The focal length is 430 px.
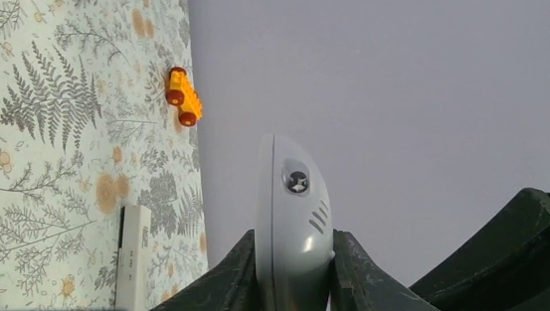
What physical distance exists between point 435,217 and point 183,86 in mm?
532

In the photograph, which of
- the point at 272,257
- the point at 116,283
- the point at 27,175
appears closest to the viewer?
the point at 272,257

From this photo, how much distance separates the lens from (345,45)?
0.863 metres

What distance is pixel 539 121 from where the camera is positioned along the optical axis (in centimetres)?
80.3

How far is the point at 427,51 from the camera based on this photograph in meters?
0.841

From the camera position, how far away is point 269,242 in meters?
0.102

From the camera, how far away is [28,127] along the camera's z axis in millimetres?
376

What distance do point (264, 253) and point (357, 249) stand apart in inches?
1.20

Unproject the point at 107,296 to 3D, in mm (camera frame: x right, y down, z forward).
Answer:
(-181, 154, 469)

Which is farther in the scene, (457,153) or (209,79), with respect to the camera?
(209,79)

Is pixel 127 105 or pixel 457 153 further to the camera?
pixel 457 153

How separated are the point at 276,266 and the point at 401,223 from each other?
0.780m

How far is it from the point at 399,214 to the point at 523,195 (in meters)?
0.679

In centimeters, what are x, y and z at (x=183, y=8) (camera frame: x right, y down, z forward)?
(-17.1, -27.7, 84.6)

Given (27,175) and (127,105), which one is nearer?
(27,175)

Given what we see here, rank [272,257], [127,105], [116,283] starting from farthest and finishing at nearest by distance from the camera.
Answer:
[127,105]
[116,283]
[272,257]

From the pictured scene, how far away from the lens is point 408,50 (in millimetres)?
846

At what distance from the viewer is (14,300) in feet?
1.105

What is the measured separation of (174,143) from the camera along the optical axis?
73.1 cm

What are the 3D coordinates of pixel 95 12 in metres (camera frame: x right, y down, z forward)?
(-0.201, -0.161, 0.511)

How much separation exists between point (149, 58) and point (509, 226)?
586mm

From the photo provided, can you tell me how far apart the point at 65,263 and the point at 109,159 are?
0.465 ft

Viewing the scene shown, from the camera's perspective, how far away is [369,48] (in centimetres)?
85.6
